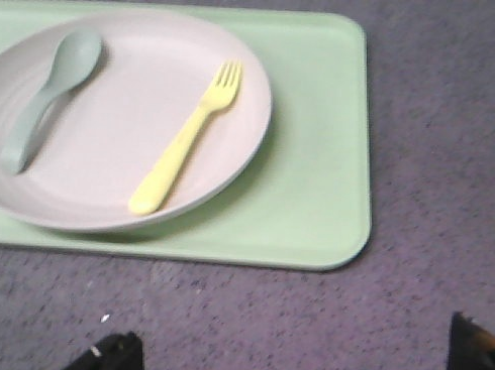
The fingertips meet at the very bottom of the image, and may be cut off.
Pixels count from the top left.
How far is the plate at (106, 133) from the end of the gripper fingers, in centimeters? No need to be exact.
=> 31 centimeters
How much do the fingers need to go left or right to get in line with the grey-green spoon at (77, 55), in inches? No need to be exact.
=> 7 inches left
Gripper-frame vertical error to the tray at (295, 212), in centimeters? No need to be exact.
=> 4 centimeters down
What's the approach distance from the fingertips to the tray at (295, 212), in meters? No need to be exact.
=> 0.22 meters
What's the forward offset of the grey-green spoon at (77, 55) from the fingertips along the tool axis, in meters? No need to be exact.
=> 0.33 meters
